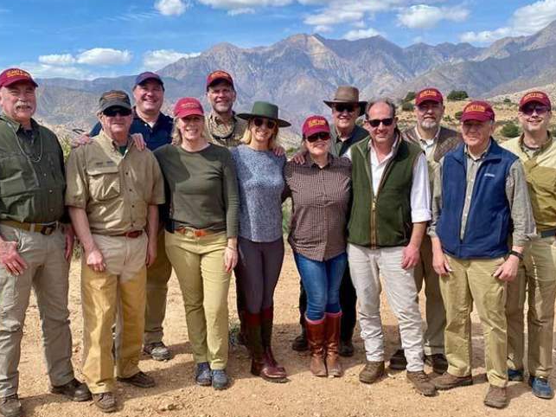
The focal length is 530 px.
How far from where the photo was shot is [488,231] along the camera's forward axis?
4045 mm

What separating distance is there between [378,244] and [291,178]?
895 millimetres

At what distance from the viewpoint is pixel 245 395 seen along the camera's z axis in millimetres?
4370

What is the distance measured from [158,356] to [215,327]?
94cm

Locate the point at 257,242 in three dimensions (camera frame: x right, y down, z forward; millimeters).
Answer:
(-171, 281, 4377)

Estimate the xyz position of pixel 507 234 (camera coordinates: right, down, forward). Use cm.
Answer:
(178, 20, 410)

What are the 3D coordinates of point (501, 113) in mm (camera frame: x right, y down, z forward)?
(21903, -9263, 51431)

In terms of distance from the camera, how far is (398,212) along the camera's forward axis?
4269 millimetres

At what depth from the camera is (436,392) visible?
4444 millimetres

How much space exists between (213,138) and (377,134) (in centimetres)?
149

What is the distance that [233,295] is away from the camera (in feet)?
24.1

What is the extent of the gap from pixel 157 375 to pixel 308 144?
7.98ft

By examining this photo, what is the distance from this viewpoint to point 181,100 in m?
4.23

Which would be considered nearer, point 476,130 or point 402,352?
point 476,130

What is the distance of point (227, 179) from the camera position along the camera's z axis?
4.24m

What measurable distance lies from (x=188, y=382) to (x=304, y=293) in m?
1.39

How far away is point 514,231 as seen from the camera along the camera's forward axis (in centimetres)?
402

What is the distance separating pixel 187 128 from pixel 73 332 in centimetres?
299

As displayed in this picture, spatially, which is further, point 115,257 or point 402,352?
point 402,352

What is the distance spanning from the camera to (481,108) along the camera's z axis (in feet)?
13.1
